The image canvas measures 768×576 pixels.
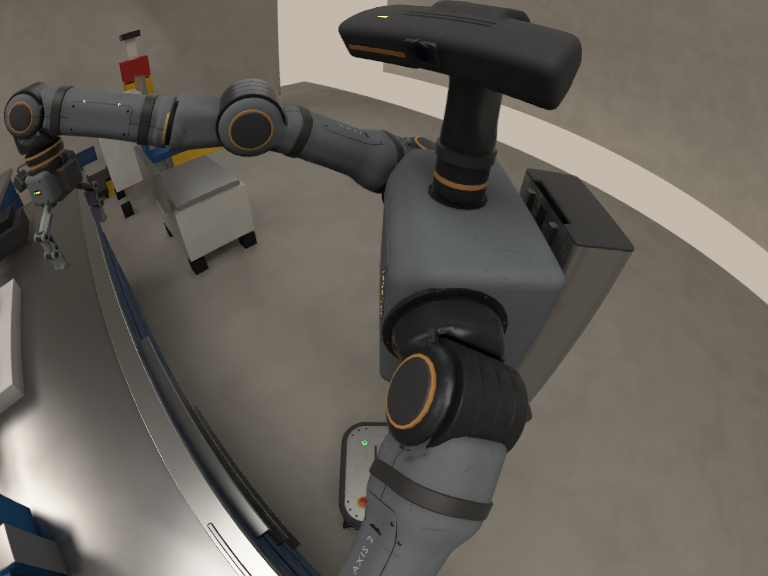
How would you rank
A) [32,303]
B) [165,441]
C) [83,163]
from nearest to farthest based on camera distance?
[165,441] → [32,303] → [83,163]

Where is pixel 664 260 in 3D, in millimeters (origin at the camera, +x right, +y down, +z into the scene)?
(2698, -264, 2655)

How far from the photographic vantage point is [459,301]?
0.299 m

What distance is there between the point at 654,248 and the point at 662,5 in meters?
4.017

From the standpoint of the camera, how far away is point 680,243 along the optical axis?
2932mm

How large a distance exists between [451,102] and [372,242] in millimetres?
2192

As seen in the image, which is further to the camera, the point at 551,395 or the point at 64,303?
the point at 551,395

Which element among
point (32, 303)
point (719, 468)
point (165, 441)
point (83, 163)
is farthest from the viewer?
point (83, 163)

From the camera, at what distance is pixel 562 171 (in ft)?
12.373

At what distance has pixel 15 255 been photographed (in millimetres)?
966

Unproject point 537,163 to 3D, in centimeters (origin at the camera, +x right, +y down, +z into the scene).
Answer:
(186.2, -151.1, 384.2)

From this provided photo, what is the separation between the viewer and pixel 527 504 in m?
1.262

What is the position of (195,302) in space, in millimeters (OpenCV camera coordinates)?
(-1166, 90, 1978)

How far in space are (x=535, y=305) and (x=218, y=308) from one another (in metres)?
1.999

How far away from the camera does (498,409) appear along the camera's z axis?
24.7 cm

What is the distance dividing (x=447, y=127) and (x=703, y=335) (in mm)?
3045

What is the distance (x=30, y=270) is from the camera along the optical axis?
0.909m

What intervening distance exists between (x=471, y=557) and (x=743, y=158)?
244.10 inches

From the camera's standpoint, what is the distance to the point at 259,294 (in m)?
2.062

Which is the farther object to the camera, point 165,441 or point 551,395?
point 551,395

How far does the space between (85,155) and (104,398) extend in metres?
3.469

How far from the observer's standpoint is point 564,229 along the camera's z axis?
0.352m

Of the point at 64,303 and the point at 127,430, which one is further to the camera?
the point at 64,303
